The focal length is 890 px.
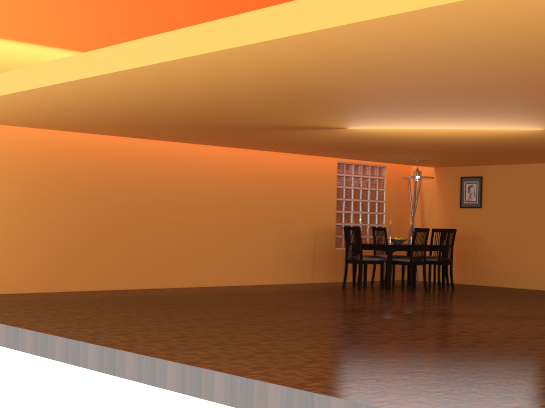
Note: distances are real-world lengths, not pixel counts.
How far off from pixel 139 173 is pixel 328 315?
346cm

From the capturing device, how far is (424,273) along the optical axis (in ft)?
37.4

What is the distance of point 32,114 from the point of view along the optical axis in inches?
306

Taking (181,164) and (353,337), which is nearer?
(353,337)

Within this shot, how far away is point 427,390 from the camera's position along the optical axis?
434 cm

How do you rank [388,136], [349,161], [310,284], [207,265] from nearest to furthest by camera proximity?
[388,136] < [207,265] < [310,284] < [349,161]

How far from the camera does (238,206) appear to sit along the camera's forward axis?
11.4 metres

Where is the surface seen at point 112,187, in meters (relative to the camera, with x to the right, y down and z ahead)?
(-1.82, -0.19, 10.05)

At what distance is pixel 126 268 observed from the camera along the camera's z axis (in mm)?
10186

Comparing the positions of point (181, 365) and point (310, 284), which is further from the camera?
point (310, 284)

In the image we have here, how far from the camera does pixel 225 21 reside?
4736 mm

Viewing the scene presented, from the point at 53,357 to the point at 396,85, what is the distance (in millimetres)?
2918

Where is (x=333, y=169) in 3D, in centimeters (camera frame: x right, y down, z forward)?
(85, -48, 1260)

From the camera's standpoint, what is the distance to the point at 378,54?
482cm

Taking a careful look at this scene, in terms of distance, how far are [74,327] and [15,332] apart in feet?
1.40

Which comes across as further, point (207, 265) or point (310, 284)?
point (310, 284)

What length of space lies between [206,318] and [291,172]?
497cm

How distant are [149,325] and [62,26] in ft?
14.1

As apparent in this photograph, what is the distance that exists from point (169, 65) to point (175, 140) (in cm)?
474

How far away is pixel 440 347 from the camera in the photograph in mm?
5950

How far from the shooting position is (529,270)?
484 inches

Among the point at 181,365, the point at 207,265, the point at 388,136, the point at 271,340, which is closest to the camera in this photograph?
the point at 181,365

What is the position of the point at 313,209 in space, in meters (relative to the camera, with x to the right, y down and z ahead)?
(0.56, 0.08, 12.32)
